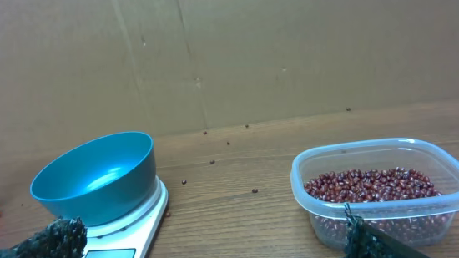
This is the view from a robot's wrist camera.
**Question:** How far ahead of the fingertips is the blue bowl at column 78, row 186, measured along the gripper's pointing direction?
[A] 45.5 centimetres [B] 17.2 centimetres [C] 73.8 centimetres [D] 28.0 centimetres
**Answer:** [D] 28.0 centimetres

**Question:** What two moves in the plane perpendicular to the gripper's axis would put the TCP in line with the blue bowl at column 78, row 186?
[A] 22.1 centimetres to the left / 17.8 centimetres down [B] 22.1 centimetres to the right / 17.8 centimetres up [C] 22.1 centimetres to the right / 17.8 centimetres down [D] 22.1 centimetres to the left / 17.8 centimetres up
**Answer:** [A] 22.1 centimetres to the left / 17.8 centimetres down

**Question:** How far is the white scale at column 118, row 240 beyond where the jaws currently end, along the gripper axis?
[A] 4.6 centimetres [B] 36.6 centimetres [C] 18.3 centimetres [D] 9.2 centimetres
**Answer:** [C] 18.3 centimetres

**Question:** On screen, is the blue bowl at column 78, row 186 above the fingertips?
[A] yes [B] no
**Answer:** [A] yes

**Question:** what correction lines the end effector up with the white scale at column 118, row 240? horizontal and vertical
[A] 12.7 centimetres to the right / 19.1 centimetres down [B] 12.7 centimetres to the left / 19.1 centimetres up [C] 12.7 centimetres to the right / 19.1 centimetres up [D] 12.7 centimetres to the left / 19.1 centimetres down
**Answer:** [D] 12.7 centimetres to the left / 19.1 centimetres down

